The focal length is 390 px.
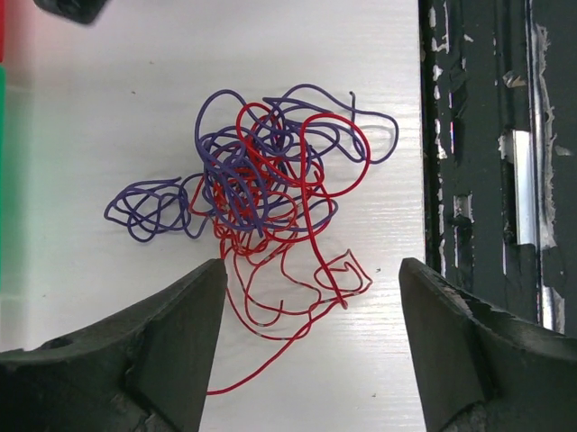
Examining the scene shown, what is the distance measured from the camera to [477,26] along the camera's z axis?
0.229m

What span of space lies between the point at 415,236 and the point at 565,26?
15.8cm

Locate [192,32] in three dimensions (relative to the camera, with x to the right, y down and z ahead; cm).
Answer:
(-5.7, -10.9, 23.6)

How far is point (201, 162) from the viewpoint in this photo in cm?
23.5

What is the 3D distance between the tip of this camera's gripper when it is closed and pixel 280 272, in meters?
0.086

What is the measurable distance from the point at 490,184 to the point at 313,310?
132 mm

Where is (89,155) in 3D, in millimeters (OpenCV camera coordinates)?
(-117, -36, 238)

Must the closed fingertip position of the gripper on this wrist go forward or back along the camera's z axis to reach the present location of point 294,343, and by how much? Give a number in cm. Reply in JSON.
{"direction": "forward", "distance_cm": 8.3}

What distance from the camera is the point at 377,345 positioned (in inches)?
9.07

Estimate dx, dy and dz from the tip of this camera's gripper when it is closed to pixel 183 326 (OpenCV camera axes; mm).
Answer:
(-36, 9, -48)

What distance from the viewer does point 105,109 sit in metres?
0.238

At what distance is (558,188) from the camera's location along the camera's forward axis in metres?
0.223

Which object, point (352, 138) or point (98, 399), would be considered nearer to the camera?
point (98, 399)

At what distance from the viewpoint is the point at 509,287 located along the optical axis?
0.739 ft

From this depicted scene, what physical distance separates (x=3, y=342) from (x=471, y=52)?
0.327 metres

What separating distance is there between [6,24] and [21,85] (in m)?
0.036

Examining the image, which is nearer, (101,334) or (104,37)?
(101,334)

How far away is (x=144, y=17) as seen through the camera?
0.238m

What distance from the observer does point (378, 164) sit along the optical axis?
23.1 cm

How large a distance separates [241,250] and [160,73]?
116mm

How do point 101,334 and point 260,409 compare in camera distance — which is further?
point 260,409

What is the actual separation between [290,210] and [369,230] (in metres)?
0.049

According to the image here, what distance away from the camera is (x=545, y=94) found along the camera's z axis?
22.4 cm

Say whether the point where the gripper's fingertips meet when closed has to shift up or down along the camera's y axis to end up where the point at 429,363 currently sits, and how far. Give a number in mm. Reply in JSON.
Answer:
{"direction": "down", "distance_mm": 22}

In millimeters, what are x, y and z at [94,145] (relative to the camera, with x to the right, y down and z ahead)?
(-114, -42, 238)
